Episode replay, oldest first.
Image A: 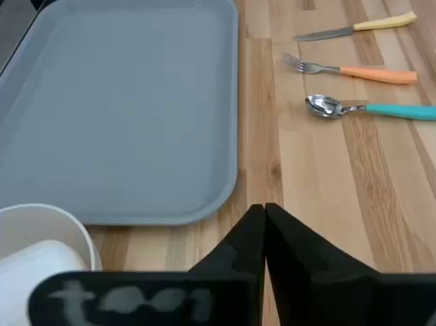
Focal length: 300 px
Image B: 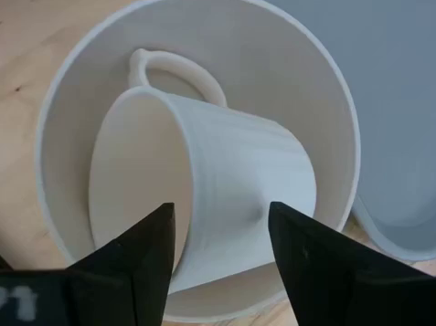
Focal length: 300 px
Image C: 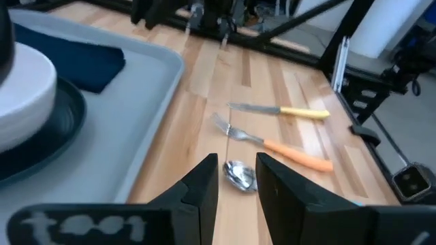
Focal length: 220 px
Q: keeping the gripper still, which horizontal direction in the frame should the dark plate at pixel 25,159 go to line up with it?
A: right
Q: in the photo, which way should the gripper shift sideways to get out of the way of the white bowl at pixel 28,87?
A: right
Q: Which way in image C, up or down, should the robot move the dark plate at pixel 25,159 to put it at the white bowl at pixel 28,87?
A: up
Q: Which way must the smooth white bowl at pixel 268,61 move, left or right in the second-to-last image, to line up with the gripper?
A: left
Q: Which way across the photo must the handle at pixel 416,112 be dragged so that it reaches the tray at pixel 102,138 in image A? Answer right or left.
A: left
